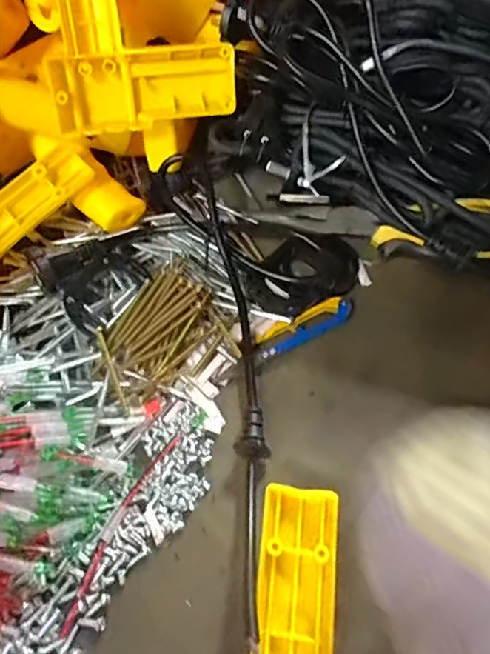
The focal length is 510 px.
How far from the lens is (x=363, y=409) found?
30.9 cm

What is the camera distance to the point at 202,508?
0.928 ft

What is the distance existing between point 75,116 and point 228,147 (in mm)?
104

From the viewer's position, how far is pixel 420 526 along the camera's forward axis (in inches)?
8.34

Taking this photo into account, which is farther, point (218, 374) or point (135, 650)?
point (218, 374)

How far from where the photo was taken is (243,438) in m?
0.29

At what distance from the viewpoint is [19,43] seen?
35.1cm

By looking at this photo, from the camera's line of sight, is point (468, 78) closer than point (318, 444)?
No

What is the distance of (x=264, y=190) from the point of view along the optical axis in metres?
0.39

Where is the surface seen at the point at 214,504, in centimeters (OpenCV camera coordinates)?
(-1.7, 9.5, 28.4)

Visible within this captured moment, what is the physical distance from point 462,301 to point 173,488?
0.22 m

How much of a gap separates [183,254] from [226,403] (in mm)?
111

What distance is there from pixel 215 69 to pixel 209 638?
12.72 inches

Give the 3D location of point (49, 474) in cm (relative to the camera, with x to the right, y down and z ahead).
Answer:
(-10.4, 7.7, 27.6)

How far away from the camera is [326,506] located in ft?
0.82

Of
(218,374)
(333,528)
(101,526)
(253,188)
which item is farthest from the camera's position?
(253,188)

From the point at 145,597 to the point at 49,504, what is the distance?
67 millimetres

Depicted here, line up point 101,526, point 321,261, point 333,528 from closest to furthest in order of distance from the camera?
point 333,528 < point 101,526 < point 321,261

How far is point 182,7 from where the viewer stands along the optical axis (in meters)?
0.34

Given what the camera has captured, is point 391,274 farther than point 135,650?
Yes

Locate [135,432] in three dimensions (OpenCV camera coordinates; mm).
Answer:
(-64, 61, 302)

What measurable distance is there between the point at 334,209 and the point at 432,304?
9.1 centimetres

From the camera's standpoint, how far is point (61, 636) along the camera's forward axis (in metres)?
0.26
